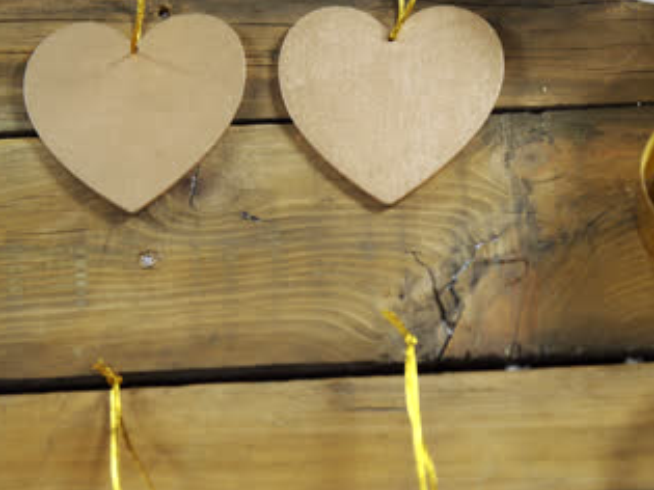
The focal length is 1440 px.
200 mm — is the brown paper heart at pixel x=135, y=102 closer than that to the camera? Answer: nope
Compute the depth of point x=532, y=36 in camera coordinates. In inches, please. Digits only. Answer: 21.2
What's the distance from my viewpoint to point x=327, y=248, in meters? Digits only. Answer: 0.515
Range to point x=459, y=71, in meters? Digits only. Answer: 0.527
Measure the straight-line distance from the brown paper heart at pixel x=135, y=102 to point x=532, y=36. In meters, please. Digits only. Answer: 0.149
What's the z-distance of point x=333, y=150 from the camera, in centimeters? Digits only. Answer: 51.8
